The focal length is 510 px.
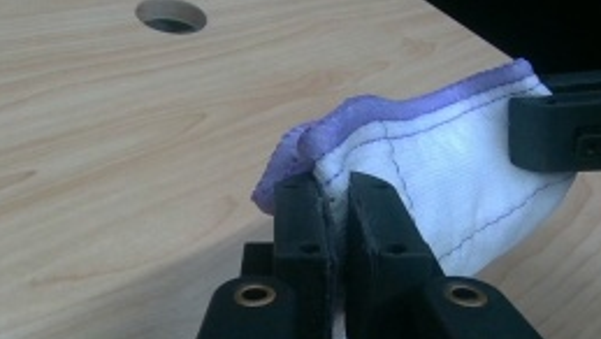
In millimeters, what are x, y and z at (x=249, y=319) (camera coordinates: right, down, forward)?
(-7, 20, 65)

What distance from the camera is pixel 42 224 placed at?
0.21 meters

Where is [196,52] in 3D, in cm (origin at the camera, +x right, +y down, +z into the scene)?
(-6.9, -7.7, 33.7)

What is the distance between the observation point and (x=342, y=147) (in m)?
0.10

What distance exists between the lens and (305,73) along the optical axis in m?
0.35

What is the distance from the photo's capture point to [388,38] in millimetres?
420

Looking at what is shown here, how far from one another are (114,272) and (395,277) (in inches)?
6.39

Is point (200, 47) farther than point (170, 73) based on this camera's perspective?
Yes

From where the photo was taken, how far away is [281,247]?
0.08m

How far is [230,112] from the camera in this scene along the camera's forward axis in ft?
0.99

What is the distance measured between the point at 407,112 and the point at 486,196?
4.4 centimetres

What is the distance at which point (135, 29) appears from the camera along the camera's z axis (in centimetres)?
34.0

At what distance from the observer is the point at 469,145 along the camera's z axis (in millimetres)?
148

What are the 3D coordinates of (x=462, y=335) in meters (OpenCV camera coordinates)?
(0.020, 0.020, 0.061)

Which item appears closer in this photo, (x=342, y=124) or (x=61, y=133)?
(x=342, y=124)

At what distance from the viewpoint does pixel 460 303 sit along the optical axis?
6.8 centimetres

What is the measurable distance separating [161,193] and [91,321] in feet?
0.24

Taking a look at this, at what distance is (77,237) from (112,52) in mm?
146

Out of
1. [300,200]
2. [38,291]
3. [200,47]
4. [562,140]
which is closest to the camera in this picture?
[300,200]

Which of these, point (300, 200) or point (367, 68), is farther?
point (367, 68)

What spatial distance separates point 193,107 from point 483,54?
271 mm

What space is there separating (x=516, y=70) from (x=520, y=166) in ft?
0.10

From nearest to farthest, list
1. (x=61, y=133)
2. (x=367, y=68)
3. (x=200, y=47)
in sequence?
(x=61, y=133)
(x=200, y=47)
(x=367, y=68)
